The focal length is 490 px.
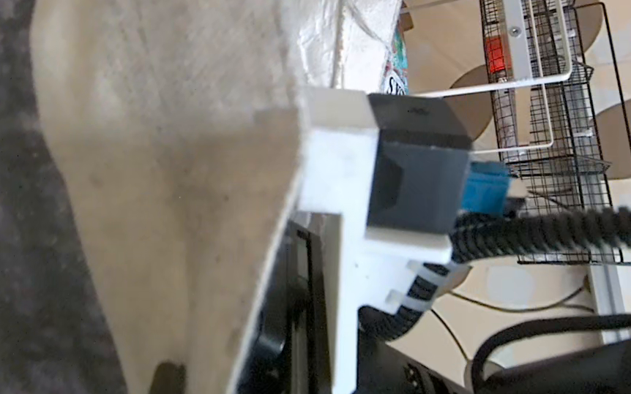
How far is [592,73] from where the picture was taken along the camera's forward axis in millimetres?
828

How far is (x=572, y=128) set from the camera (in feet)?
2.622

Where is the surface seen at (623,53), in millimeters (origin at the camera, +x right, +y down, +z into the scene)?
(439, -208, 833)

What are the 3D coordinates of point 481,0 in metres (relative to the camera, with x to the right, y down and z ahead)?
(0.242, -0.284, 0.792)

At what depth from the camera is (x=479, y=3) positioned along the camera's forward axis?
33.43 inches

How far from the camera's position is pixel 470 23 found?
86.2cm

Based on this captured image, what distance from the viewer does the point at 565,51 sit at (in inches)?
31.48

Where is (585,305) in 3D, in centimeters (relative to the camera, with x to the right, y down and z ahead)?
(36.1, 13.2, 83.0)

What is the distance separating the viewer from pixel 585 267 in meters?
0.831

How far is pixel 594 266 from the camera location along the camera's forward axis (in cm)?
80.7

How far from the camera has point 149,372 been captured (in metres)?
0.119

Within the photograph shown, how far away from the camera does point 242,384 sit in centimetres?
19.4
